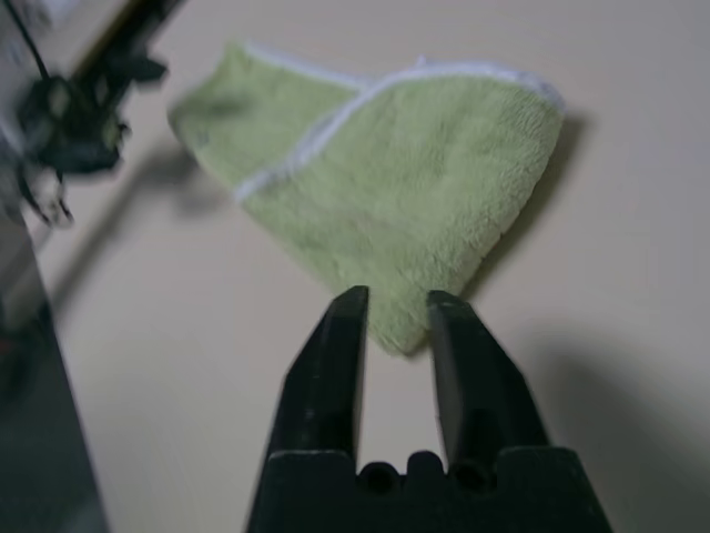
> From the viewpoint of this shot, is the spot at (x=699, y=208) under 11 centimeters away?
No
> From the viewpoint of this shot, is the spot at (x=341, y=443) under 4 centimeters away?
No
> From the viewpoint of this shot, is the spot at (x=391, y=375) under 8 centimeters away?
No
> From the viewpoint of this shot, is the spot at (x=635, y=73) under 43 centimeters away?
Yes
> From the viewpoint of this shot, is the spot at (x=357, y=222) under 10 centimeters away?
No
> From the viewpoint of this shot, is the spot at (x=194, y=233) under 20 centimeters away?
No
